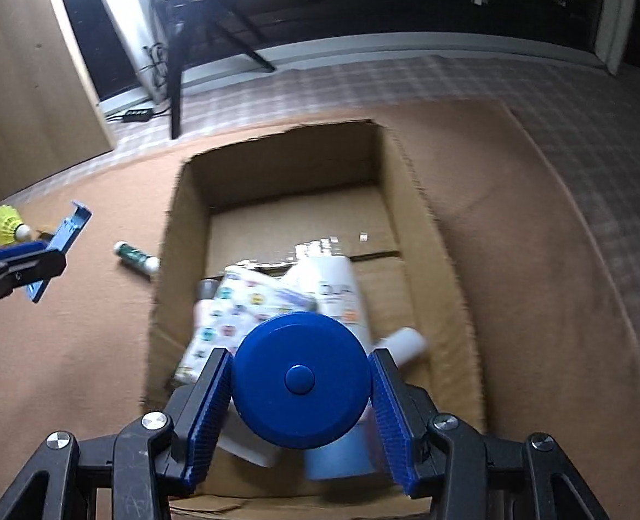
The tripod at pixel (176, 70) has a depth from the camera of 14.0 in.
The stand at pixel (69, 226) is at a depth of 7.3 in.
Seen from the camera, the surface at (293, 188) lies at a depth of 11.7 in.
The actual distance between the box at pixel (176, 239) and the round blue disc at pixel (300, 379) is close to 6.7 in.
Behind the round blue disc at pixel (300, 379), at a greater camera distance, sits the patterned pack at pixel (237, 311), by 3.1 in.
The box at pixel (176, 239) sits 9.0 in from the camera.
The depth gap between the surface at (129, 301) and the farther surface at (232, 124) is 5.1 in.
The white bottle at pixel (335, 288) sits 8.4 in from the camera.
